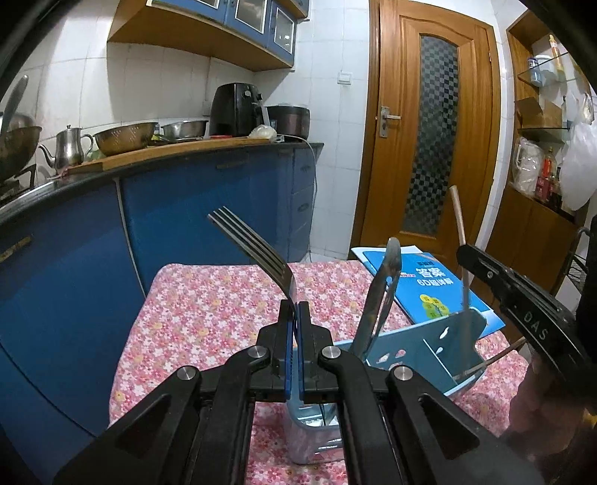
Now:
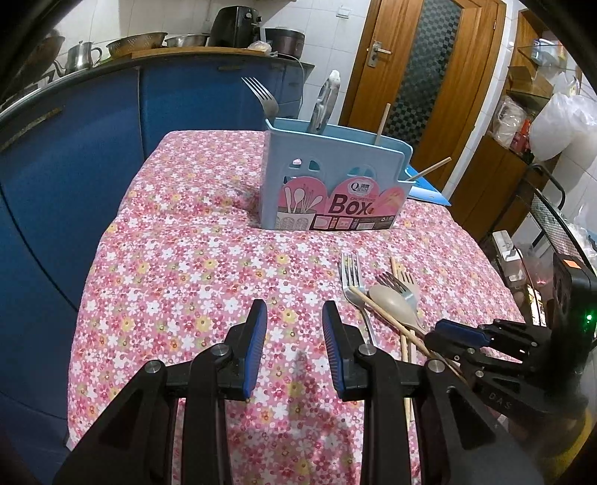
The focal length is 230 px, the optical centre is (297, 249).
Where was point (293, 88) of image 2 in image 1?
[306, 173]
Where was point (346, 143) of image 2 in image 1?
hidden
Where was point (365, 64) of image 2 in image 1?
[376, 135]
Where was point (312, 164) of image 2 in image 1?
hidden
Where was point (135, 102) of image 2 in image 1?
[119, 222]
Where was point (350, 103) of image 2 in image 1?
[367, 182]
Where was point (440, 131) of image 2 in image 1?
[461, 195]
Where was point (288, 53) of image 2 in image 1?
[295, 134]
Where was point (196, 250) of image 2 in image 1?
out of view
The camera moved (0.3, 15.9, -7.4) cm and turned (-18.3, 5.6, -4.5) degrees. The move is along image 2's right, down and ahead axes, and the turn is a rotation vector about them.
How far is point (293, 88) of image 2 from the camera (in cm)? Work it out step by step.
Match in image 1: (306, 173)
Lens distortion: too large to triangulate
Depth by eye ≈ 114.2 cm
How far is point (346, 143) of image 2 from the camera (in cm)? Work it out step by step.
Match in image 1: hidden, so can't triangulate
Depth by eye ≈ 19.9 cm
